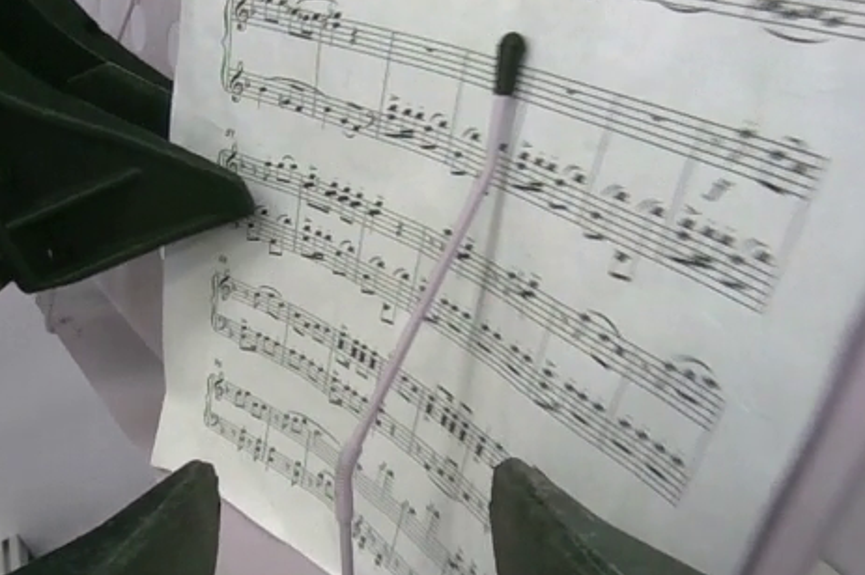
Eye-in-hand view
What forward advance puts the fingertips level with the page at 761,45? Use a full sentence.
The approach-axis offset between the TCP and the page at 761,45 is 5.3 cm.

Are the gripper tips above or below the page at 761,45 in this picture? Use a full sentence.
In the picture, the gripper tips are below the page at 761,45.

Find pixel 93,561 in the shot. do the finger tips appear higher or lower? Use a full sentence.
The finger tips are higher in the shot.

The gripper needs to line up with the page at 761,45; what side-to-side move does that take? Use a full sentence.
The left-right offset of the page at 761,45 with respect to the end effector is 7.1 cm right.

